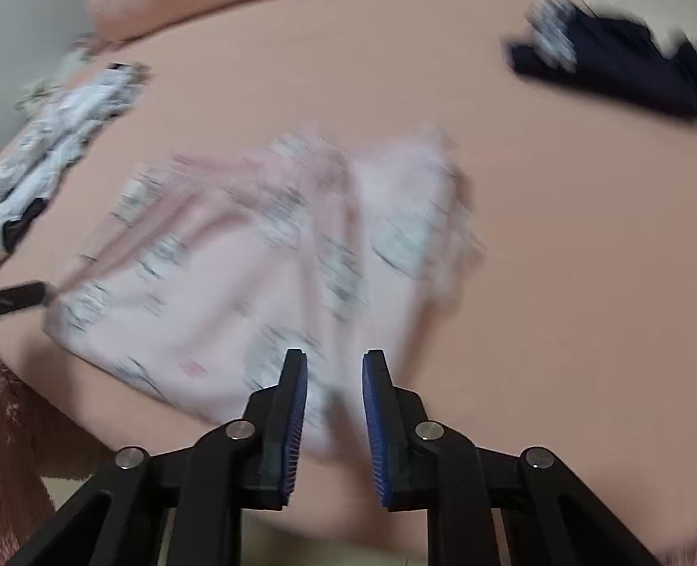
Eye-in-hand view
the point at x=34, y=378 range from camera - 21.0cm
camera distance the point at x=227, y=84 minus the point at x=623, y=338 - 24.2cm
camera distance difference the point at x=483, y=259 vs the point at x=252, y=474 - 12.4cm
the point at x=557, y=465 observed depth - 6.5cm
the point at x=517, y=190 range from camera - 21.2cm
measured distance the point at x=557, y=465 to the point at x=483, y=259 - 14.1cm
